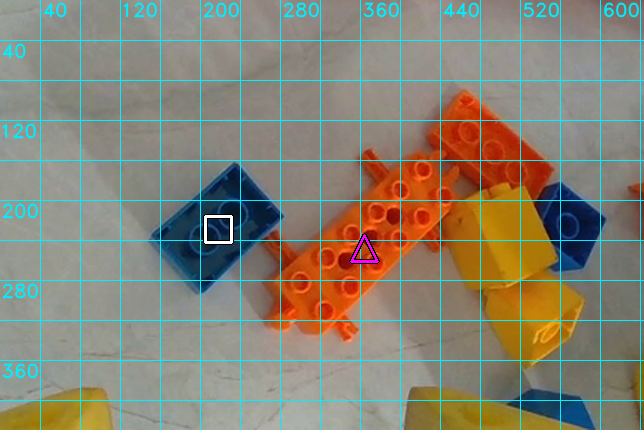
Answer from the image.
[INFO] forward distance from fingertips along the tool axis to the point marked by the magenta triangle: 15.9 centimeters
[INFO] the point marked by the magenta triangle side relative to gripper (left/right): Right
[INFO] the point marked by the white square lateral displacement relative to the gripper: 1.5 centimeters to the left
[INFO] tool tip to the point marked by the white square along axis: 15.1 centimeters
